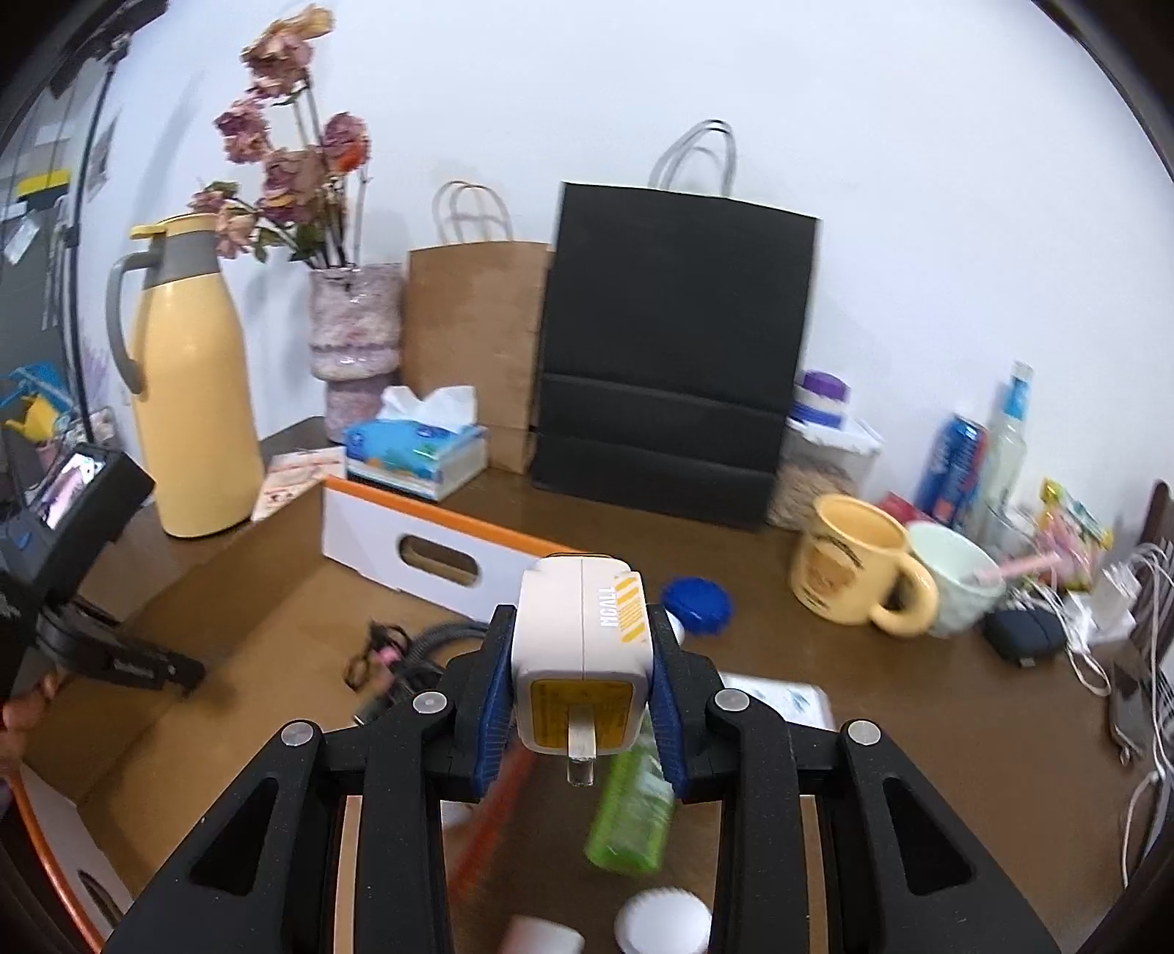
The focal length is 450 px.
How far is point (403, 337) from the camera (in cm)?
53.1
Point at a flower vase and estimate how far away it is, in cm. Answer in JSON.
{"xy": [356, 338], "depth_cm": 47.9}
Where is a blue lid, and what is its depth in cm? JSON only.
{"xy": [698, 605], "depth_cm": 31.1}
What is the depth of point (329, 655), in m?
0.25
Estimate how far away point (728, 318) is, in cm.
37.3
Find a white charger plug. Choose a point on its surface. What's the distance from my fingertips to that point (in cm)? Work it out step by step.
Where the fingertips would meet: pixel (583, 622), depth ≈ 12.9 cm
White charger plug: pixel (579, 646), depth ≈ 9.6 cm
Ahead = object depth - fingertip depth = 9.6 - 12.9 = -3.3 cm
Right of the fingertips ≈ -0.1 cm
Down from the fingertips ≈ -0.4 cm
Total distance = √(ahead² + right² + down²) = √((-3.3)² + (-0.1)² + (-0.4)²) = 3.3 cm
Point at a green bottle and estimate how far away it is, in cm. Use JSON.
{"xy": [634, 807], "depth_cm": 16.2}
